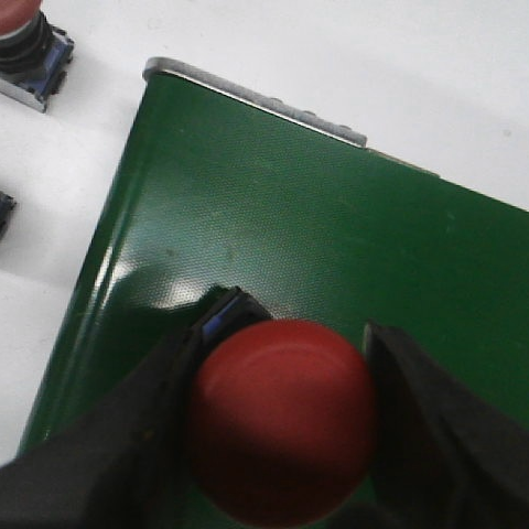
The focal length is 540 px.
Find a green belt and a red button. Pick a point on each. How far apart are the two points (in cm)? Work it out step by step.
Green belt: pixel (389, 288), depth: about 19.5 cm
Red button: pixel (283, 425), depth: about 10.1 cm
Offset in the image plane: about 4.2 cm
Depth offset = 19.5 - 10.1 = 9.4 cm
Distance = sqrt(offset in the image plane^2 + depth offset^2) = sqrt(4.2^2 + 9.4^2) = 10.3 cm
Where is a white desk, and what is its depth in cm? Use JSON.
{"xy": [28, 330], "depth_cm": 22.6}
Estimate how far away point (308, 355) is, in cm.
10.6
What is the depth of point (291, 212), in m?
0.188
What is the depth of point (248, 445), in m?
0.101
